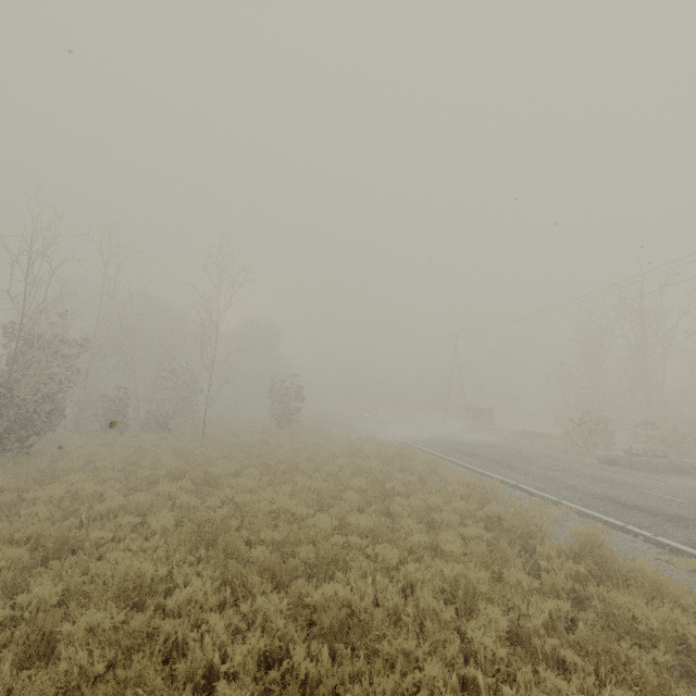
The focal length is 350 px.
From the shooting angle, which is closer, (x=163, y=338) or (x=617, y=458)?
(x=617, y=458)

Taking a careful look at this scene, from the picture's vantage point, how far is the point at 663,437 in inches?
756

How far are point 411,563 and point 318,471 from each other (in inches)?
341

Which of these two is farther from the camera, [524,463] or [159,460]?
[524,463]

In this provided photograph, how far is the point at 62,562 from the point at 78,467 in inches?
323

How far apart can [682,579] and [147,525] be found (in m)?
11.1

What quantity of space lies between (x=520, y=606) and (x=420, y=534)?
7.56 ft

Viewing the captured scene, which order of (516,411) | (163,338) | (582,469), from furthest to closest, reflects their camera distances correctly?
(516,411) → (163,338) → (582,469)

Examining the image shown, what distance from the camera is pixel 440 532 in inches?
288

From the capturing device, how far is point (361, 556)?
7.04 m

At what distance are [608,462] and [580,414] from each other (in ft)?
26.2

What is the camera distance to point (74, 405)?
74.2 ft

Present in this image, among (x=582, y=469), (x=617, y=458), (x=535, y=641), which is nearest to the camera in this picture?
(x=535, y=641)

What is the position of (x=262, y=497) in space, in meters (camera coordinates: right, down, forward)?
(-2.39, 4.18, 9.73)

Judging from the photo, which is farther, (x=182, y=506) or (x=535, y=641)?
(x=182, y=506)

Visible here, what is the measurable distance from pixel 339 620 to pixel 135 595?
3.10 metres

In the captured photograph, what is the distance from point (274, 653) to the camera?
4.23 m

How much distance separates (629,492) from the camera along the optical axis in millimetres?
11703

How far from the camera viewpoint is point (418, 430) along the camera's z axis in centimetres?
3300

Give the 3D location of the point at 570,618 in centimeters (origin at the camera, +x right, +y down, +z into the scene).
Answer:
(327, 397, 512)
